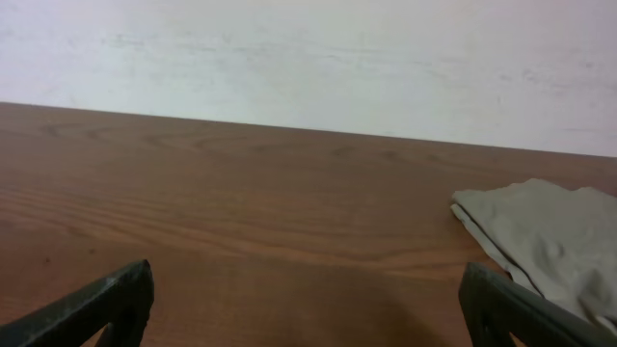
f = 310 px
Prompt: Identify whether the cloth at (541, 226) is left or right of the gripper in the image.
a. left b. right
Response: b. right

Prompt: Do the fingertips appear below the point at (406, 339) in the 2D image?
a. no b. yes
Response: a. no

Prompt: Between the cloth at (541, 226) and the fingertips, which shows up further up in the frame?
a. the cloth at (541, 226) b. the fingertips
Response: a. the cloth at (541, 226)

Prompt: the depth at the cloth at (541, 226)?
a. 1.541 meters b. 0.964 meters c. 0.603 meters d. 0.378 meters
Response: d. 0.378 meters

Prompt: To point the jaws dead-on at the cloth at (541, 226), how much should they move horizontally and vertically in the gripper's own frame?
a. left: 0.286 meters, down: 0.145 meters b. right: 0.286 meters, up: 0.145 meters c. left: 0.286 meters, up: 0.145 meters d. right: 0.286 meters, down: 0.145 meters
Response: d. right: 0.286 meters, down: 0.145 meters

